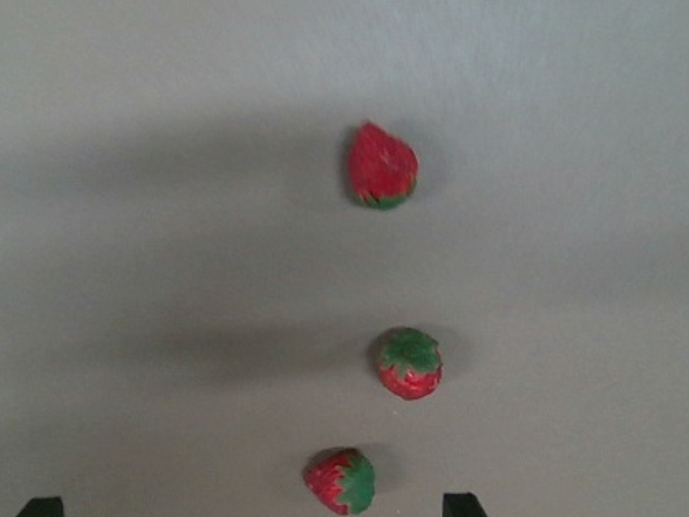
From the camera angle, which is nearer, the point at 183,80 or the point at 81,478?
the point at 183,80

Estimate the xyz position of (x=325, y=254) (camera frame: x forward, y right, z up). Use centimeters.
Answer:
(32.1, -1.0, 0.2)

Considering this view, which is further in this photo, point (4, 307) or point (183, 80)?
point (4, 307)

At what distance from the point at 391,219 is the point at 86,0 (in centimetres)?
17.6

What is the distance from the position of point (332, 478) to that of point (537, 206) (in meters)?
0.170

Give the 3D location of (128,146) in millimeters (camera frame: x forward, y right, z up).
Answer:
(305, -105, 54)

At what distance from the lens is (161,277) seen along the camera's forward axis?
1.052ft

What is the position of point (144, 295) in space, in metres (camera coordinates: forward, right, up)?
(0.323, -0.103, -0.019)

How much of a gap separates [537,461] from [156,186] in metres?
0.247

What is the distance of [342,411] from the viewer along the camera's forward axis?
34.1 centimetres

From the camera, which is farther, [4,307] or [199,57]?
[4,307]

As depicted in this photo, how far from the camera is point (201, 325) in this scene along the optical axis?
32.8 cm

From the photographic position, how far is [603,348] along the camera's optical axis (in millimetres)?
336

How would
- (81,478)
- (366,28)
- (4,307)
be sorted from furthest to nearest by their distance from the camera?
1. (81,478)
2. (4,307)
3. (366,28)

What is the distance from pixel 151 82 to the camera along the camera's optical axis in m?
0.298

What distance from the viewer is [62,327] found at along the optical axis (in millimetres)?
326

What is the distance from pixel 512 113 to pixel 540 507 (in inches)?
8.40

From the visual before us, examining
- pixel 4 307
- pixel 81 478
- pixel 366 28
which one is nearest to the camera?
pixel 366 28

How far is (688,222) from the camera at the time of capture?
32.0cm

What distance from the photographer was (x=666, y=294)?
32.9 centimetres

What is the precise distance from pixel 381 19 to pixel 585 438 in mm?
239

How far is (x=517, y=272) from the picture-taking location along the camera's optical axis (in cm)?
32.5

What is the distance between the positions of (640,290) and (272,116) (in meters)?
0.201
